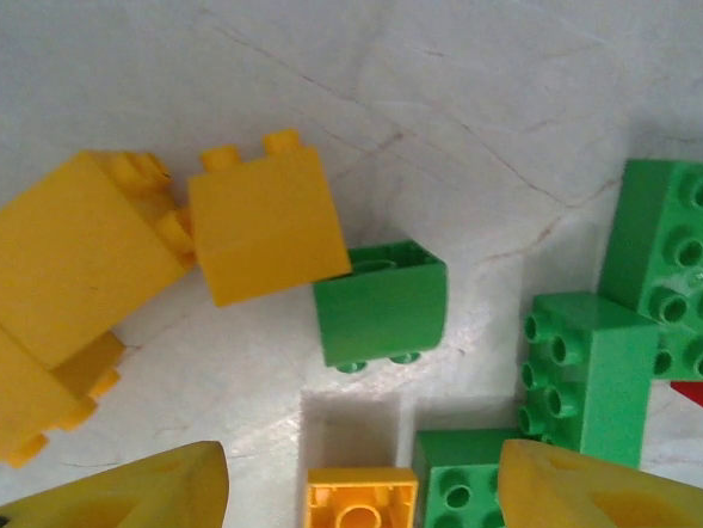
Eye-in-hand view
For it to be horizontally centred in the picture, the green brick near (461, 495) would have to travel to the left.
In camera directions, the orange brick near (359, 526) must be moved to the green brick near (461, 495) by 31 millimeters right, 8 millimeters up and 3 millimeters forward.
